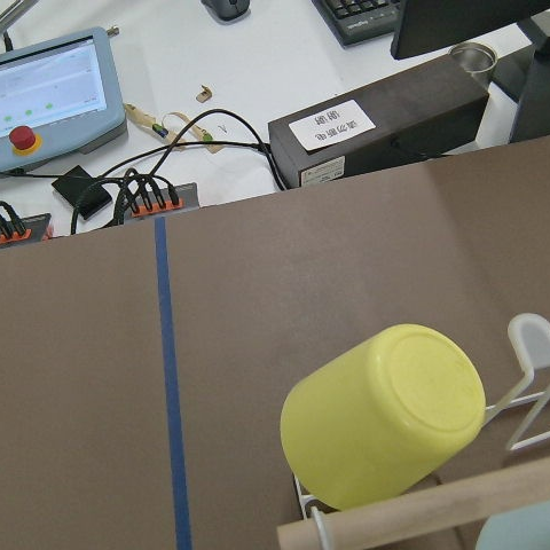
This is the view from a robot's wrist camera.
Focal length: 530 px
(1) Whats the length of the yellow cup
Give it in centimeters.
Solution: Approximately 10.1 cm.
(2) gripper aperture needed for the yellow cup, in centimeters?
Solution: I'd say 6.1 cm.
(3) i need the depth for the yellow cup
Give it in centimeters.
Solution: Roughly 21.7 cm.
